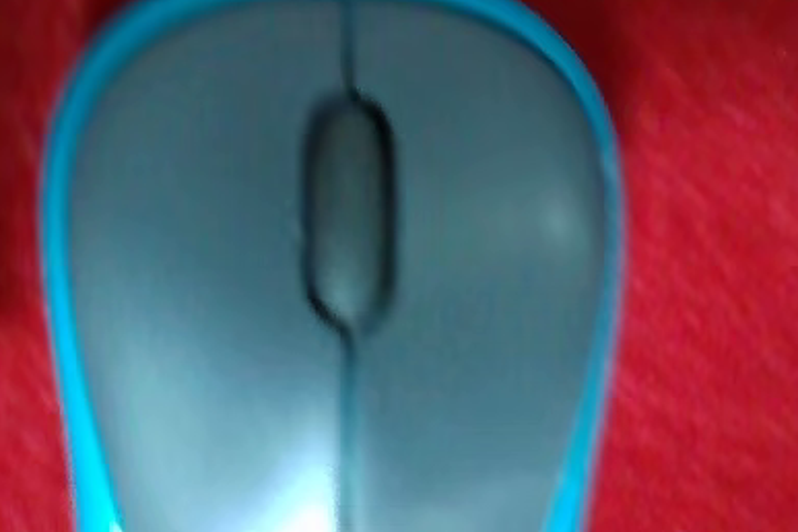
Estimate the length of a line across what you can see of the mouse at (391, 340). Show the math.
Physical size ≈ 5.7 cm
Edges: (52, 340), (615, 340)
Apparent size = 615 - 52 = 563 px
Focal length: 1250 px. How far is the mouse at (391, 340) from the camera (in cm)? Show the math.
Depth = focal length * physical size / apparent size = 1250 * 5.7 / 563 = 12.7 cm
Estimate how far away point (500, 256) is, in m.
0.118
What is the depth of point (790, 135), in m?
0.141
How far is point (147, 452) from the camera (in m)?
0.123
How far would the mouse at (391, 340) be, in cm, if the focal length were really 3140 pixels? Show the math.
Depth = focal length * physical size / apparent size = 3140 * 5.7 / 563 = 31.8 cm
